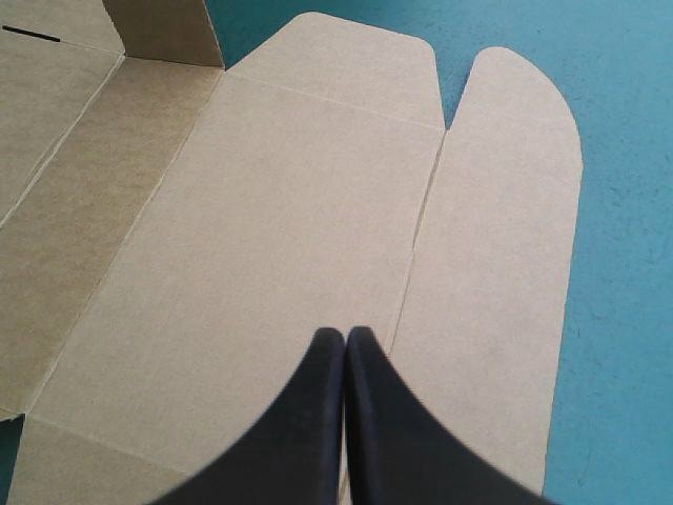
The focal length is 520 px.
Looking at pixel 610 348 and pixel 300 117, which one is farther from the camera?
pixel 300 117

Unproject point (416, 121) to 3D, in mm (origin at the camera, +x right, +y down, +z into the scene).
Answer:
(63, -83, 404)

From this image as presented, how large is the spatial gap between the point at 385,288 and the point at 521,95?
0.202 m

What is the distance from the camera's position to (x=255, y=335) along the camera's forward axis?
319 millimetres

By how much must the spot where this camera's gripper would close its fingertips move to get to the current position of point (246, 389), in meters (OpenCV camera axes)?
(-0.053, 0.062, 0.180)

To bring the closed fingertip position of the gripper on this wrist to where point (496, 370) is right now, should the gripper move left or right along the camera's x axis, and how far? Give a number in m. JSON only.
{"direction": "right", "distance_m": 0.094}

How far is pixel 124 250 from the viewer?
1.142 ft

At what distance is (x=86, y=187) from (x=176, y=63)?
132 mm

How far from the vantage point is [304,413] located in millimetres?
82

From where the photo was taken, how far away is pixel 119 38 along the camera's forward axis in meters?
0.448

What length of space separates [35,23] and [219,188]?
0.249m

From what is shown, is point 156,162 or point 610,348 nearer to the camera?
point 610,348

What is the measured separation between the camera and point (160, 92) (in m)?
0.419

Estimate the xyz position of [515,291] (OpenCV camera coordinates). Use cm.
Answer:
(11.6, 4.1, 33.5)

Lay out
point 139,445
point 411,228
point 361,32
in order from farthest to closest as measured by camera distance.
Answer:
point 361,32, point 411,228, point 139,445

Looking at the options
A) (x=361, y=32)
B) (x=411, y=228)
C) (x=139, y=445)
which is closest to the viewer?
(x=139, y=445)

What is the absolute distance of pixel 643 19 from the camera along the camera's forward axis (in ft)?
1.503

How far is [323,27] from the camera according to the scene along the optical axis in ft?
1.494

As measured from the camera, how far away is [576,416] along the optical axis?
0.298 m

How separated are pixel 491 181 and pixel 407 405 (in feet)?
1.032

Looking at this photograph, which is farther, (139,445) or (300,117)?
(300,117)

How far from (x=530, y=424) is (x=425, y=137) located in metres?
0.211

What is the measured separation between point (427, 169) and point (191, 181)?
172 mm

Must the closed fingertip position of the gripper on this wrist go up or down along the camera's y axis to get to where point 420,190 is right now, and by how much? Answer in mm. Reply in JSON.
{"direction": "up", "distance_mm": 59}

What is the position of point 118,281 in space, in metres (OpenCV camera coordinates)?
(-0.140, 0.034, 0.337)

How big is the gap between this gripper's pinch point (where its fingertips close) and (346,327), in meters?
0.202

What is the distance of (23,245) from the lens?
35.0 cm
